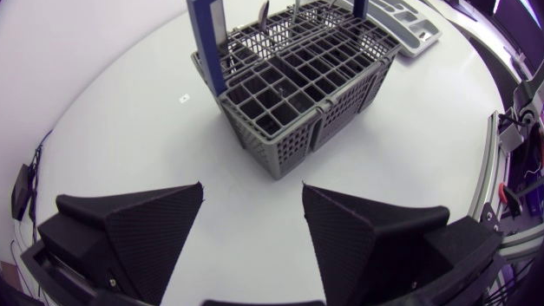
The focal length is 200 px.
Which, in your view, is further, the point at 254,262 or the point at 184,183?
the point at 184,183

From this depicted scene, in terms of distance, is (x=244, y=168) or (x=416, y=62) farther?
(x=416, y=62)

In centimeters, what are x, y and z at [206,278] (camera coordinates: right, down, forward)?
(-8.0, 16.3, 20.5)

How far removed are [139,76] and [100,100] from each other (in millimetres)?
141

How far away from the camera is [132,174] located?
267 mm

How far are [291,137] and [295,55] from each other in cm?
8.7

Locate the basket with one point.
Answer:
(297, 83)

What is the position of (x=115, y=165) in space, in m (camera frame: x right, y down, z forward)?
(-0.283, 0.028, 0.276)

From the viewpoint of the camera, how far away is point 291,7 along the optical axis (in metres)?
0.22

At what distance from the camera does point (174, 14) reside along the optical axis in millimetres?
464

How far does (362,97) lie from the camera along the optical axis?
22.1 centimetres

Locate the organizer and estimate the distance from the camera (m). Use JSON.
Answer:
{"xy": [410, 17], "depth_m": 0.362}

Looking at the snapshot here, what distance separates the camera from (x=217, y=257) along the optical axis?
0.711 feet

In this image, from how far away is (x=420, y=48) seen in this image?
0.980 ft

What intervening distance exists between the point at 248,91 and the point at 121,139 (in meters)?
0.30

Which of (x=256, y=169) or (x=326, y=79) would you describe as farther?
(x=256, y=169)

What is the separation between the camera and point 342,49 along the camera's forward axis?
188mm

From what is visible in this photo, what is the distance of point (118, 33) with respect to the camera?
0.37 meters

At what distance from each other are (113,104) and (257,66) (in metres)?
0.39
